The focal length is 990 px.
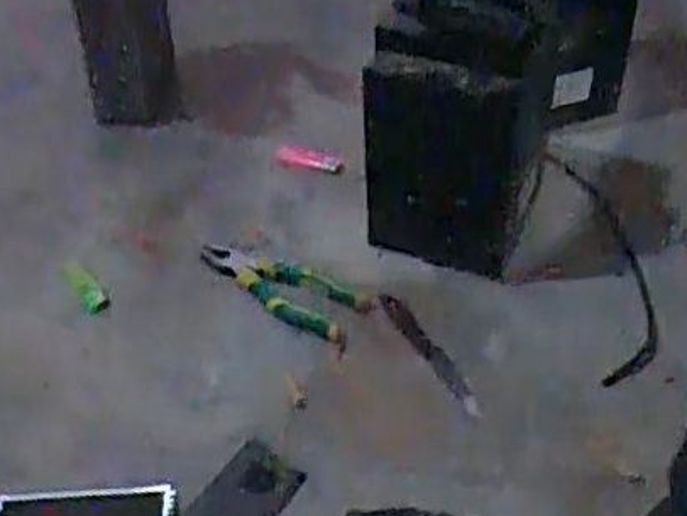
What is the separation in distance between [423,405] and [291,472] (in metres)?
0.14

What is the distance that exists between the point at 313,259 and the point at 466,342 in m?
0.35

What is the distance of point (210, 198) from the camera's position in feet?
3.91

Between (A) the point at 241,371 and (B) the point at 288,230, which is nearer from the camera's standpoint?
(A) the point at 241,371

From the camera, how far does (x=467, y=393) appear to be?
95.6cm

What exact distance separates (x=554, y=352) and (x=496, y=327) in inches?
2.41

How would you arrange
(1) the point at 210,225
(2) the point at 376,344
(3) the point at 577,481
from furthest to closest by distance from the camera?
(1) the point at 210,225, (2) the point at 376,344, (3) the point at 577,481

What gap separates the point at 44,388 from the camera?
102.3 centimetres

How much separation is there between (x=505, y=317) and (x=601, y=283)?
0.339ft

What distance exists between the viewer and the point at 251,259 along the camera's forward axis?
115.0 centimetres

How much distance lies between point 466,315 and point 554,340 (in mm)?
92

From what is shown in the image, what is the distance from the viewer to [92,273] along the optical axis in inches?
42.94

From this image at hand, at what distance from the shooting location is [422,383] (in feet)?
3.17

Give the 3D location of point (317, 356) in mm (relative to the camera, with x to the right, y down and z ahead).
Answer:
(-27, 100, 1014)

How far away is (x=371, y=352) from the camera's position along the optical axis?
3.316ft

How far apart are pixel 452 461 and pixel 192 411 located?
25.2 centimetres

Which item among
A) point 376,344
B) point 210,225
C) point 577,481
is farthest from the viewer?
point 210,225

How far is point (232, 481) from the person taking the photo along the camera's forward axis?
0.92 meters

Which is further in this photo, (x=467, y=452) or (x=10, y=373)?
(x=10, y=373)

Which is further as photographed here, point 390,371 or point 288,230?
point 288,230

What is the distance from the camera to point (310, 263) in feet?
4.21

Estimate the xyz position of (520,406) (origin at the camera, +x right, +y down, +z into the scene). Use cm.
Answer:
(17.4, 14.6, 97.9)

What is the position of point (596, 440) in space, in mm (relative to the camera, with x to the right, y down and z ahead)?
(235, 170, 926)
